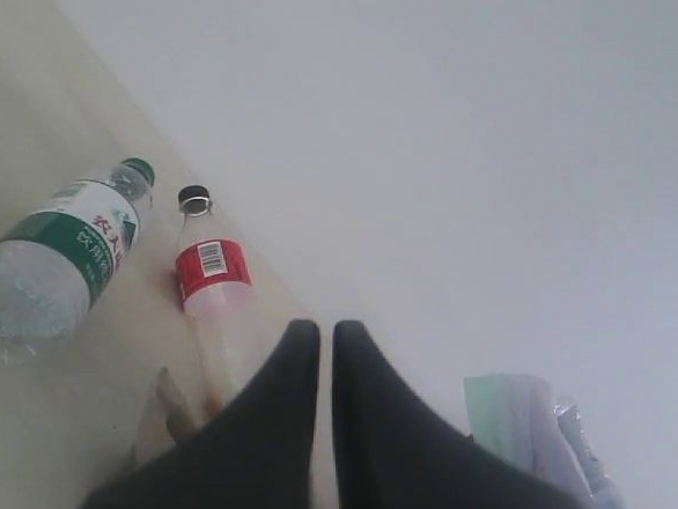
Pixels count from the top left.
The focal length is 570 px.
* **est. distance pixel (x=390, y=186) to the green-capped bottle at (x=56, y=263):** 0.44 m.
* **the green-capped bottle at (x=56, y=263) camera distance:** 0.31 m.
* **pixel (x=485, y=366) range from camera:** 0.84 m.
